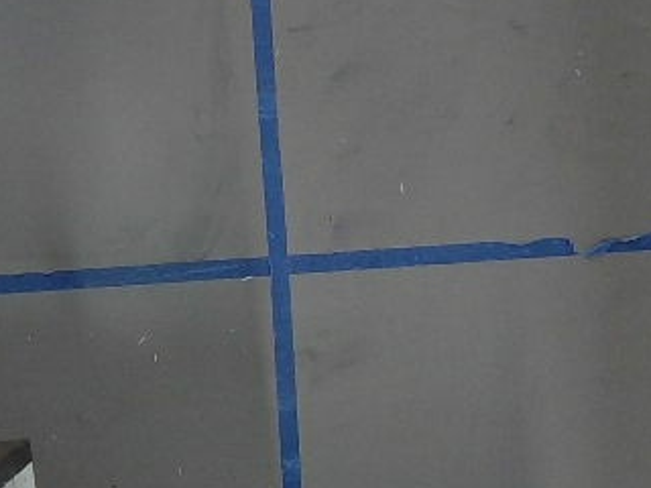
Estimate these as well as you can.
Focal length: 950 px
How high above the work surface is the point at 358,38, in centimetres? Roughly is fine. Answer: It's 0 cm up.
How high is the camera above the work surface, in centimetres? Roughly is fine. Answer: It's 48 cm up.
